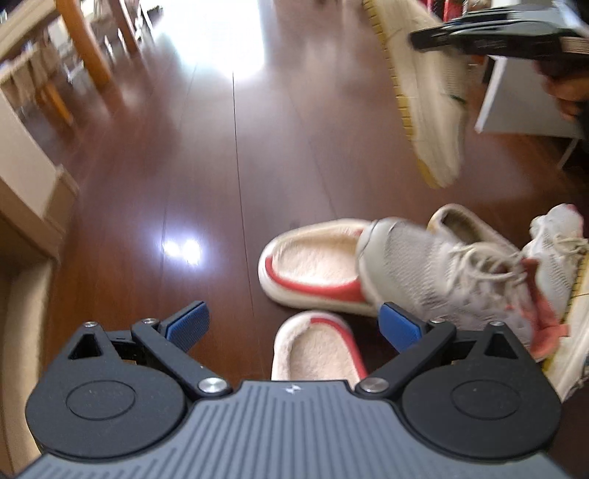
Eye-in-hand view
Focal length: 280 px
Determine whether the point at 335,98 or the point at 179,198 is closer to the camera.
Answer: The point at 179,198 is nearer the lens.
i need the depth for the point at 178,157
(Unit: millimeters) No need to be exact.
Answer: Its depth is about 533 mm.
Determine whether the point at 235,282 is positioned at a distance of less than 800 mm from the camera. (Y/N)
Answer: Y.
Can you tell me which is farther away, the point at 510,193 or the point at 493,267?
Answer: That's the point at 510,193.
Estimate the real-world distance between the point at 281,344 and the point at 493,267. (Unit: millimeters) No need to be exact.
Answer: The distance is about 219 mm.
Between the point at 179,198 and the point at 335,98, how far is it in millimeters? No need to be exact.
Answer: That's roughly 425 mm.
depth from camera for the point at 281,344
(Unit: millimeters) No need to be exact.
Answer: 279 mm from the camera.
How far off is the point at 510,193 from the point at 235,282 in millimeters? No need to be exact.
Answer: I get 524 mm.
